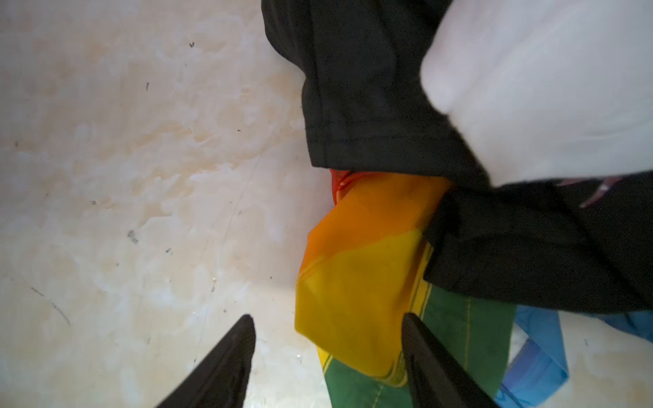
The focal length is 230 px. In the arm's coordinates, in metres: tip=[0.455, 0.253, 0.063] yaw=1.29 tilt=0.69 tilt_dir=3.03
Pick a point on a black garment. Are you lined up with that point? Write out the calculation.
Black garment: pixel (527, 250)
Spot straight below the gripper: (331, 322)
Gap right in the image ~ 0.083 m
Gap up in the image ~ 0.030 m
Image right, in the arm's axes = (cos(yaw), sin(yaw)) = (cos(1.29), sin(1.29)) = (0.277, 0.961)
Image up, in the arm's axes = (-sin(yaw), cos(yaw)) = (-0.961, 0.277)
Move = gap right * image right + gap up * image up = 0.083 * (0.277, 0.961) + 0.030 * (-0.961, 0.277) = (-0.006, 0.088) m
Target = tip + move = (0.455, 0.253) + (-0.006, 0.088) = (0.449, 0.341) m
Length of the move = sqrt((-0.006)**2 + 0.088**2) = 0.088 m
Lined up (within 0.02 m)? 0.088 >= 0.02, so no
